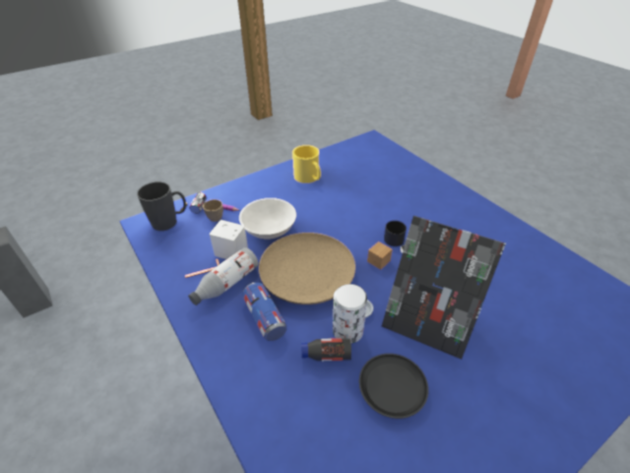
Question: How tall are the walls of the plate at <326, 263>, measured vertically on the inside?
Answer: 3 centimeters

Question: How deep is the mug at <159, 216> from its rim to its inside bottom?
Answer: 10 centimeters

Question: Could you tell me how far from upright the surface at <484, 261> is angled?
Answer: 25 degrees

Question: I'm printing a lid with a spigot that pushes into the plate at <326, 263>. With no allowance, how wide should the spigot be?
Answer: 23 centimeters

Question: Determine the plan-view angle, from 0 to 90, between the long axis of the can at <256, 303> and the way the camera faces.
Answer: 28 degrees

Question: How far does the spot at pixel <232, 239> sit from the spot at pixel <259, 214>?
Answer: 19 centimeters

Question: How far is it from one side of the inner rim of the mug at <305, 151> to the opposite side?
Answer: 7 centimeters

